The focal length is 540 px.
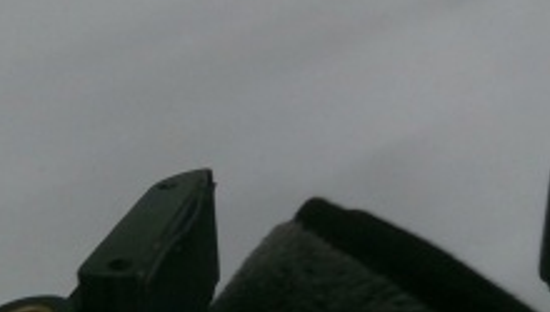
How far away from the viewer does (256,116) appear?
166 millimetres

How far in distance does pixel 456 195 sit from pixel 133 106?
0.099 m

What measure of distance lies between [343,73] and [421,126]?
3.0 centimetres

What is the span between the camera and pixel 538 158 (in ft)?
0.524

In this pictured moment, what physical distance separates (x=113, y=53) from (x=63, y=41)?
16mm

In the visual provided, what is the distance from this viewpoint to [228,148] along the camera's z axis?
0.528 feet

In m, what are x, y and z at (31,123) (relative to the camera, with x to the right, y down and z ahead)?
(-0.070, -0.009, 0.165)

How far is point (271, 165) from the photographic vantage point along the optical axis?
0.520 ft

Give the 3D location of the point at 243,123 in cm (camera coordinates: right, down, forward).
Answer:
(-0.9, -1.0, 16.5)

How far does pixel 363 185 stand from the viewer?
156 millimetres

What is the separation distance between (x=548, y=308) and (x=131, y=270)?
4.64 inches

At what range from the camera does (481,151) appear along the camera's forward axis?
0.161m

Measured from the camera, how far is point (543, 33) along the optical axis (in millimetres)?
181

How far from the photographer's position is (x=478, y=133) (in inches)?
6.43

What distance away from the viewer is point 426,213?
5.98 inches

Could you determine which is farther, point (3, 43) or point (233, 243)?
point (3, 43)

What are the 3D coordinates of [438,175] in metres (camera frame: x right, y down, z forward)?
(0.049, 0.006, 0.157)

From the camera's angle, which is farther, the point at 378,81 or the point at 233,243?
the point at 378,81

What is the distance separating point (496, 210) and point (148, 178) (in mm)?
100

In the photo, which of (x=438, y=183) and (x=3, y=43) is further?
(x=3, y=43)
